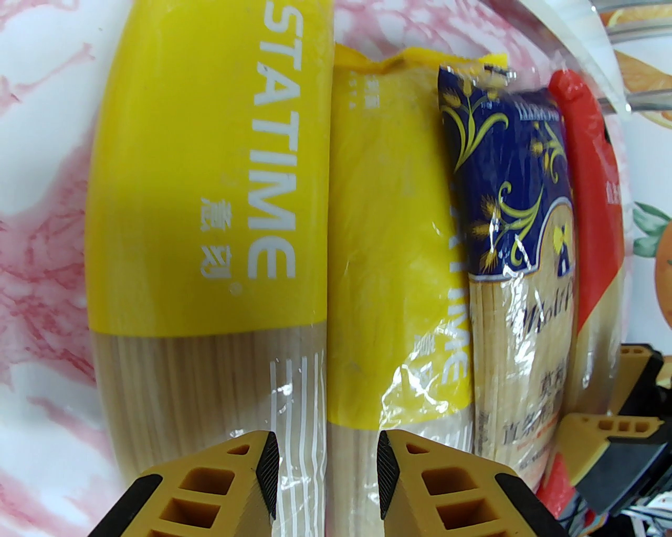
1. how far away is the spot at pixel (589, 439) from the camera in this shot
Estimated at 4.8 in.
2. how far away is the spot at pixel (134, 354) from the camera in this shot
Estimated at 3.5 in.
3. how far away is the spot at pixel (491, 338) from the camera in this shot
Estimated at 4.7 in.
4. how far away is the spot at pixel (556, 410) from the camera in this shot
Estimated at 5.5 in.
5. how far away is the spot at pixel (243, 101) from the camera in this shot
Estimated at 3.8 in.
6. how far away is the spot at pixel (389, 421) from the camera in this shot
Estimated at 4.9 in.
